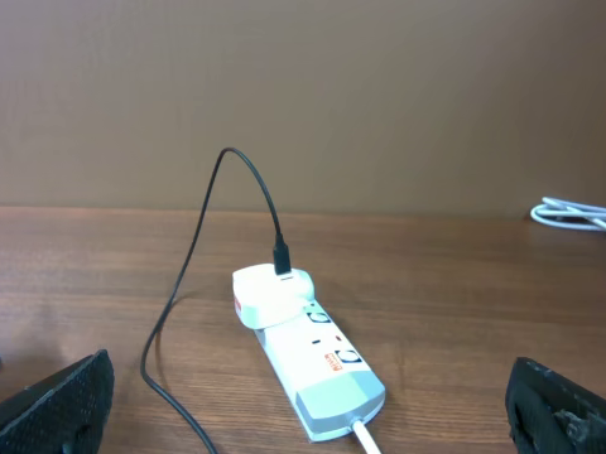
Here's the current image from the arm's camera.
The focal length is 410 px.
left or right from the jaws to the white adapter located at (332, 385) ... right
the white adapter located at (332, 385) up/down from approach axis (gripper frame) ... 158 mm down
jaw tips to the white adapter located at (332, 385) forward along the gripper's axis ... 151 mm
